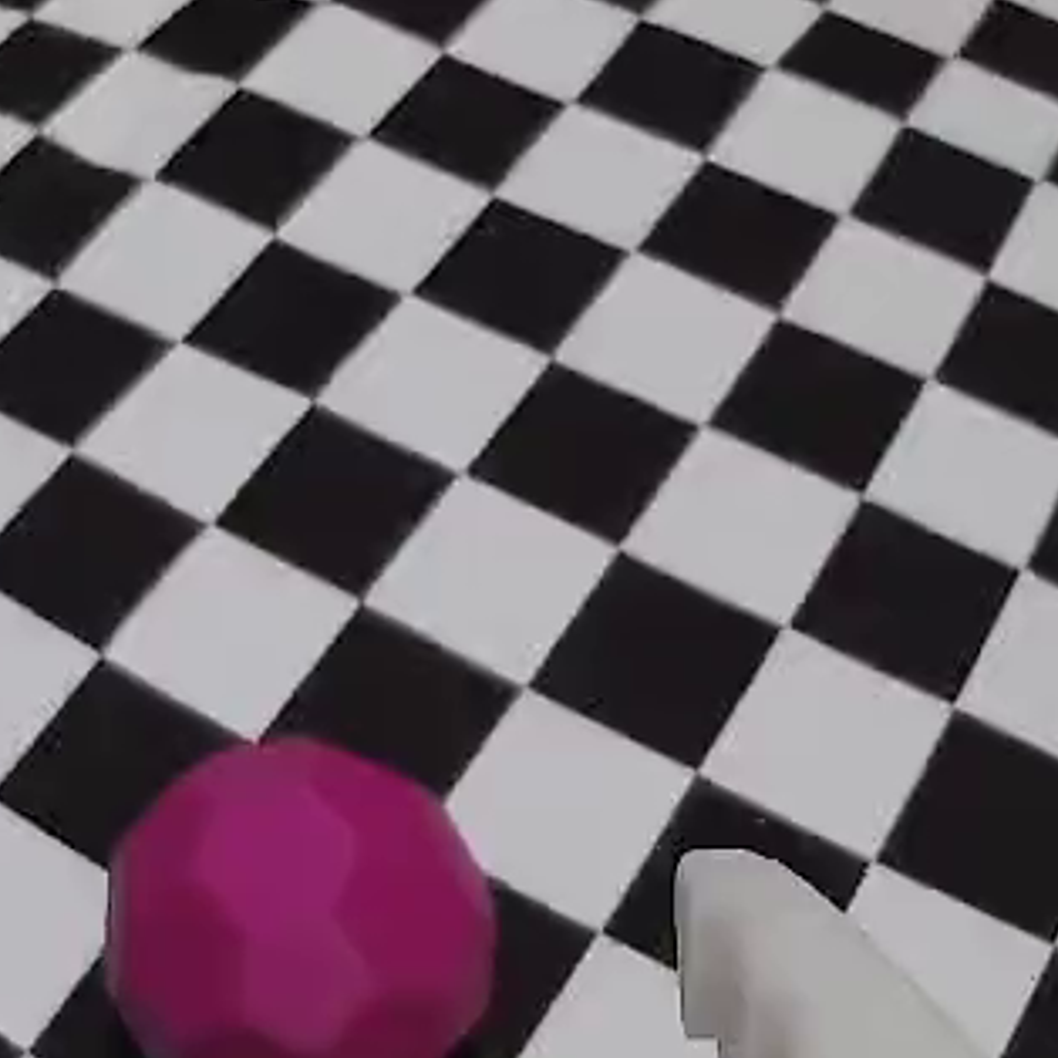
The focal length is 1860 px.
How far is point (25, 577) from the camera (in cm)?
19.8
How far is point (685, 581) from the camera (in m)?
0.198
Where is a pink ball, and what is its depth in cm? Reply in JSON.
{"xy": [308, 931], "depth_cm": 14.3}
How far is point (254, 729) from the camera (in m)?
0.188
